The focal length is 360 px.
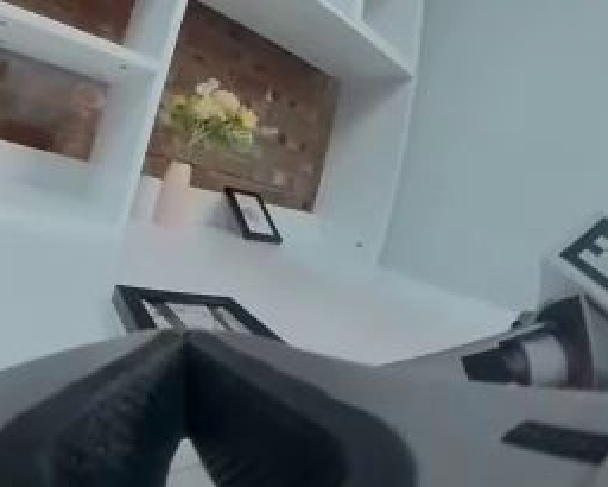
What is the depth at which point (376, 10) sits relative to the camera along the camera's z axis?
0.957m

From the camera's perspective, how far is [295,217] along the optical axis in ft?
3.384

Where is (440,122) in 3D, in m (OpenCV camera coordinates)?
(0.470, -0.379, 1.186)

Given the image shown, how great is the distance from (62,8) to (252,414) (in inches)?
30.34

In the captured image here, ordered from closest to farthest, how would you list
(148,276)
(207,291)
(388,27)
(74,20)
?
(148,276) < (207,291) < (74,20) < (388,27)

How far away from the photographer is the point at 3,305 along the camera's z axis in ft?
0.597

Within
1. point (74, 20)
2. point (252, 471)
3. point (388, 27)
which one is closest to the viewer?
point (252, 471)

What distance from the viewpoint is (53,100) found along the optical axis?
1.782 ft

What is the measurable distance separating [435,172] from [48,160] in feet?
3.674

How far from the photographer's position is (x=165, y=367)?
0.100 metres

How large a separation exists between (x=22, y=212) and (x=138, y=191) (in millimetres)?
305

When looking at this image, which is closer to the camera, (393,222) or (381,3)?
(381,3)

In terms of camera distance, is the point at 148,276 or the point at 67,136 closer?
the point at 148,276

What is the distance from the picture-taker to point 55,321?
0.198 metres

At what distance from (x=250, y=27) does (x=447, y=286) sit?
0.943 meters

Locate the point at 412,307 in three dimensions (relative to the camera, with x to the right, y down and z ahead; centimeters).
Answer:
(17.6, 10.6, 62.2)

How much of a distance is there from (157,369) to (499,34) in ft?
4.498

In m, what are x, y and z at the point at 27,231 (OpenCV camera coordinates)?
(-0.289, 0.002, 0.311)

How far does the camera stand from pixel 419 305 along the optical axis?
25.80 inches

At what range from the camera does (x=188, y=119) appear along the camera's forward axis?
0.644m

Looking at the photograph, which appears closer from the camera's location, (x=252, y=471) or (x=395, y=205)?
(x=252, y=471)

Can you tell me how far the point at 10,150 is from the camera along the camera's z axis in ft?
1.516

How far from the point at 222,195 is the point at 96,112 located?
348 millimetres
